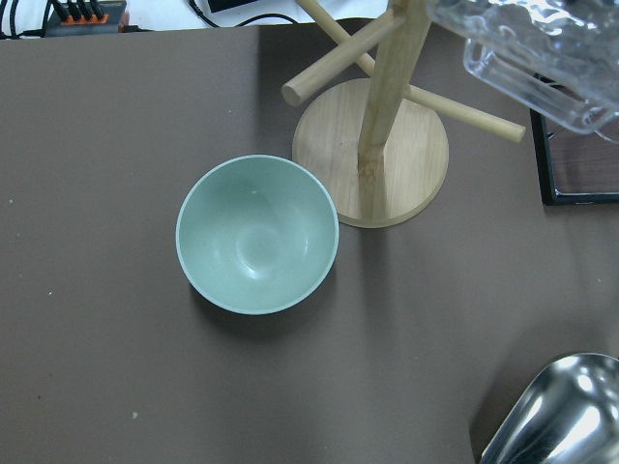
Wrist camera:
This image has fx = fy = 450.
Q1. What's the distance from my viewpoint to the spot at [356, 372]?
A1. 16 inches or so.

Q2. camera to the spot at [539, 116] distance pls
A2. 17 inches or so.

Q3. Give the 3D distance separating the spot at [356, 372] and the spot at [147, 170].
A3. Around 11 inches.

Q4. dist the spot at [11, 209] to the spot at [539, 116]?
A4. Roughly 21 inches.

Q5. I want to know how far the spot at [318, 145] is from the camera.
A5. Close to 17 inches.

